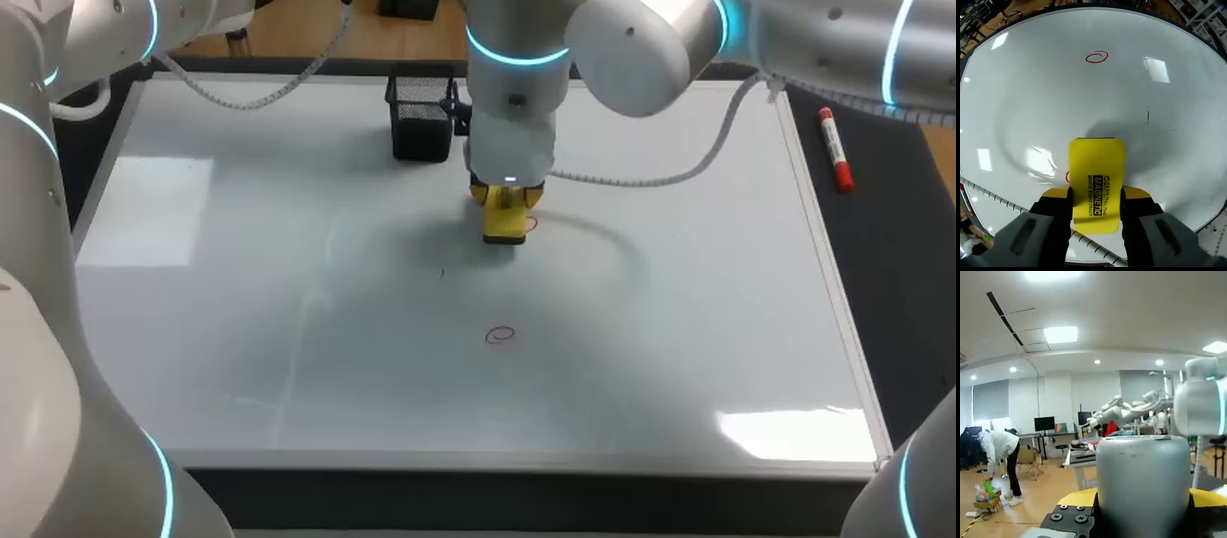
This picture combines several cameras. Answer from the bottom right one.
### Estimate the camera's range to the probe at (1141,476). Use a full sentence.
Measured from the camera, the probe at (1141,476) is 0.07 m away.

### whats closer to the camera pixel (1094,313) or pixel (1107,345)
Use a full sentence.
Of pixel (1094,313) and pixel (1107,345), the one in front from the camera's view is pixel (1094,313).

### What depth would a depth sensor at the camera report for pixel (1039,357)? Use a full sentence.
The distance between the lens and pixel (1039,357) is 3.81 m.

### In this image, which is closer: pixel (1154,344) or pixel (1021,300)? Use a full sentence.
The nearer to the camera, of pixel (1154,344) and pixel (1021,300), is pixel (1021,300).

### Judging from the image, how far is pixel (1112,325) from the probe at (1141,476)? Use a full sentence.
The Euclidean distance from pixel (1112,325) to the probe at (1141,476) measures 3.10 m.

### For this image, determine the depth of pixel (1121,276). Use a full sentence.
From where the picture was taken, pixel (1121,276) is about 1.59 m away.

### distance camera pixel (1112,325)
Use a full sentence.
The z-distance from the camera to pixel (1112,325) is 2.81 m.

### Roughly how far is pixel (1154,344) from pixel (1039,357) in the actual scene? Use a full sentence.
A straight line from pixel (1154,344) to pixel (1039,357) would be 2.68 m long.

